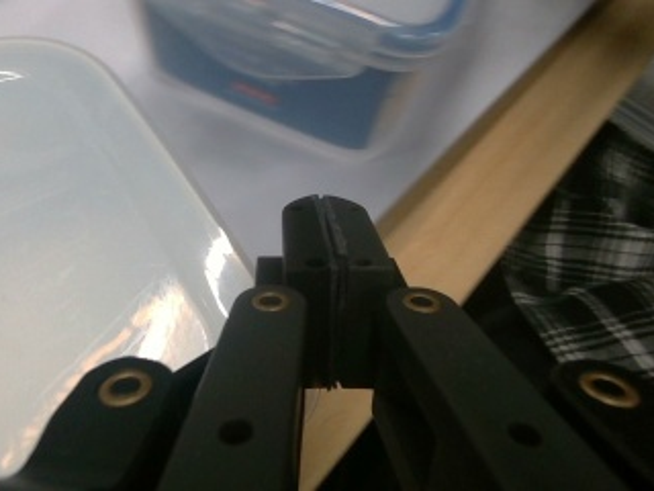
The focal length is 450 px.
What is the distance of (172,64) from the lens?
7.40 inches

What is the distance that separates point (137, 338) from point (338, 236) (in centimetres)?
8.6

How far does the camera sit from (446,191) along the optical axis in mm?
209

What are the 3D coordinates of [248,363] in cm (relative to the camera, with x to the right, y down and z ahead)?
(-1.2, 1.7, 6.4)

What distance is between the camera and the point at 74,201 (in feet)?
0.535

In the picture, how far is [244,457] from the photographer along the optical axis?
4.9 cm

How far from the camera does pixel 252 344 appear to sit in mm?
68

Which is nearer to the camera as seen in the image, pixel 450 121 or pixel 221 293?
pixel 221 293

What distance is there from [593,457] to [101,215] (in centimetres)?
16.5

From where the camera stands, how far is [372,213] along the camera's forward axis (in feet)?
0.597

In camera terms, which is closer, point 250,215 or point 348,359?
point 348,359

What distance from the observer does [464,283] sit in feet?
0.637

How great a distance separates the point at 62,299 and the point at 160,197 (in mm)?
52

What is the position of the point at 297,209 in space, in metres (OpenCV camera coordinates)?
(-0.009, -0.010, 0.125)

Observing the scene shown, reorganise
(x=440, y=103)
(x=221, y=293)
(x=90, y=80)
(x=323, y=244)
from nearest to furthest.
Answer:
(x=323, y=244) → (x=221, y=293) → (x=90, y=80) → (x=440, y=103)

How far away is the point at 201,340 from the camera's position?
149mm

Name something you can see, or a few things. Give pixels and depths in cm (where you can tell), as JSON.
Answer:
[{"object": "box", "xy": [307, 62]}, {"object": "tub", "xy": [11, 266], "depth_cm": 14.8}]

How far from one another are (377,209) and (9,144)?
5.95 inches
